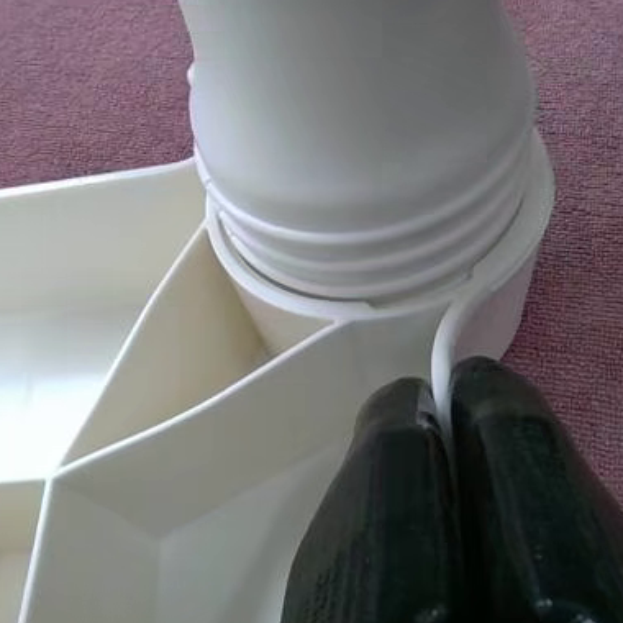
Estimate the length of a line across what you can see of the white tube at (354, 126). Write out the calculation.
Actual span ≈ 5.4 cm
Edge pixels: (194, 126), (530, 126)
Apparent span = 530 − 194 = 336 px
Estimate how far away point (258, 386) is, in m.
0.119
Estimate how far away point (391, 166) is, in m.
0.096
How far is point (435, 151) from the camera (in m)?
0.097
